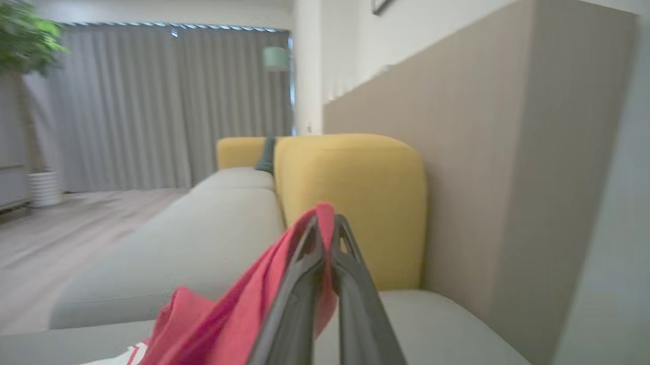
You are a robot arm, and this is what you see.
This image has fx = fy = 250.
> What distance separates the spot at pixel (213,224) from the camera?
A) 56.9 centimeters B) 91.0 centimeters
B) 91.0 centimeters
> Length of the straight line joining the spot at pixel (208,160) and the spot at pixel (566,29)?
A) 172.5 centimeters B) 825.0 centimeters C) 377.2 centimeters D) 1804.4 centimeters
C) 377.2 centimeters
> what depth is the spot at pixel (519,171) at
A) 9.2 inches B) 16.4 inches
B) 16.4 inches
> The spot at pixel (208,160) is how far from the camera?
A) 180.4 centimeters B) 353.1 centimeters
B) 353.1 centimeters
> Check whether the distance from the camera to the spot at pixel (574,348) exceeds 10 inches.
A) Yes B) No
A) Yes
